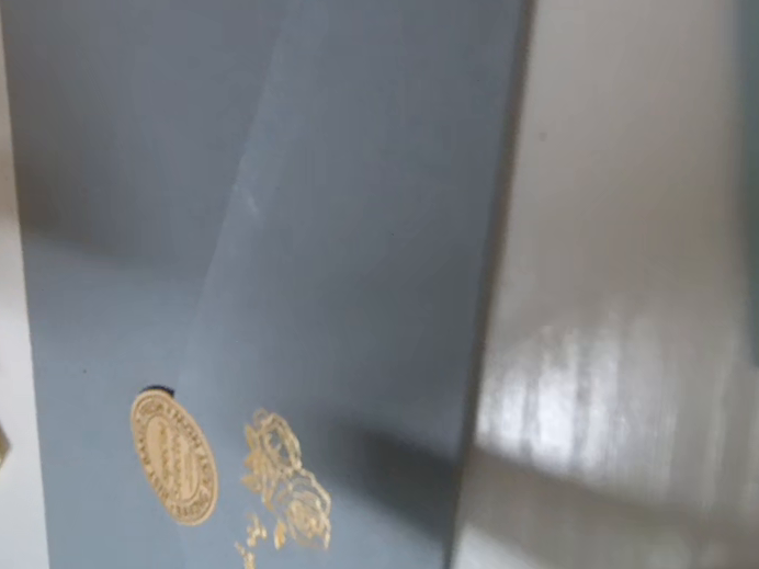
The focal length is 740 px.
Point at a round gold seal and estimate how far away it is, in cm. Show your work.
Pixel: (172, 448)
Endpoints: (142, 392), (206, 519)
Size in pixels = √((206 - 142)² + (519 - 392)²) = 142 px
Actual size ≈ 2.5 cm
Depth = focal length · actual size / size in pixels = 740 · 2.5 / 142 = 13.0 cm
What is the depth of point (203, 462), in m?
0.134
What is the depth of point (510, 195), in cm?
8.4
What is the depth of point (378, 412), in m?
0.105
